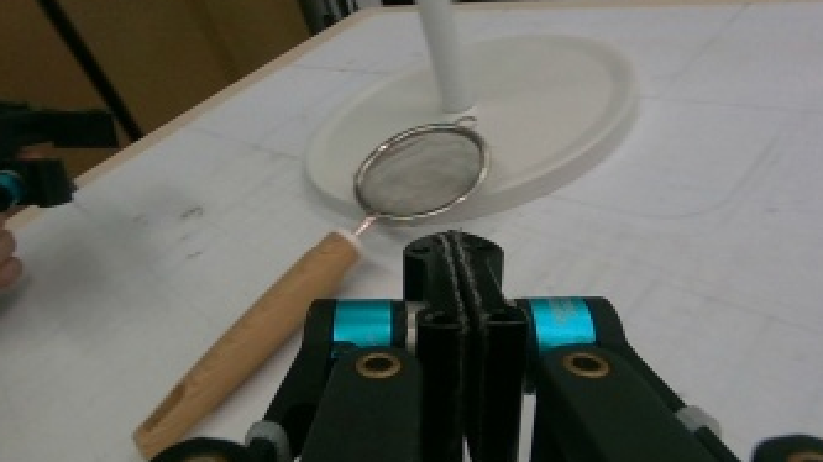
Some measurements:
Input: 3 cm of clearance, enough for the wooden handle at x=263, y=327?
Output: yep
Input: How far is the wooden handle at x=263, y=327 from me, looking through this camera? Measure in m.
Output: roughly 0.224 m
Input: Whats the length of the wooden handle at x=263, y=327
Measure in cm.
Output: roughly 12.1 cm
